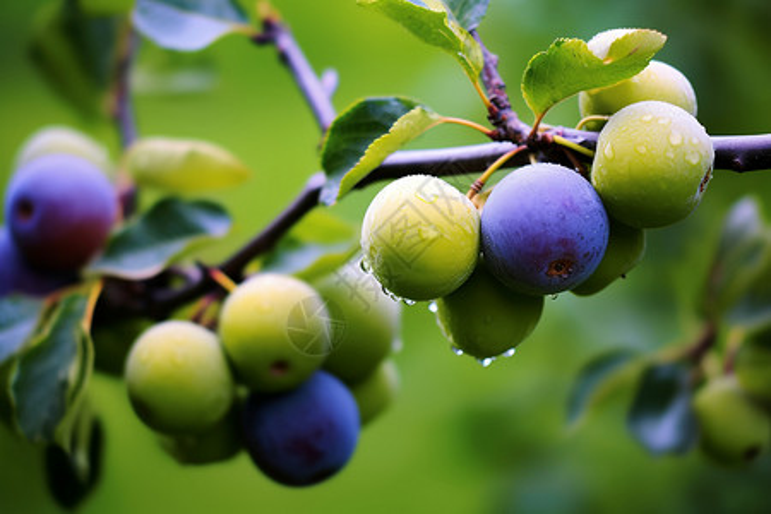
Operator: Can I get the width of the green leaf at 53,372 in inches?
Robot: 0.9 inches
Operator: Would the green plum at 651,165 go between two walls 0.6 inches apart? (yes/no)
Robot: no
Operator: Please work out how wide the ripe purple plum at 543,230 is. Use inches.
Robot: 1.3 inches
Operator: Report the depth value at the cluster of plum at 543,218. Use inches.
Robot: 11.9 inches
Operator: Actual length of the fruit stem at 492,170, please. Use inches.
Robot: 0.8 inches
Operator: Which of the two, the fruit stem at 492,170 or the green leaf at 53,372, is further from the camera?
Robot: the green leaf
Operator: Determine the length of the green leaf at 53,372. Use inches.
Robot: 2.0 inches
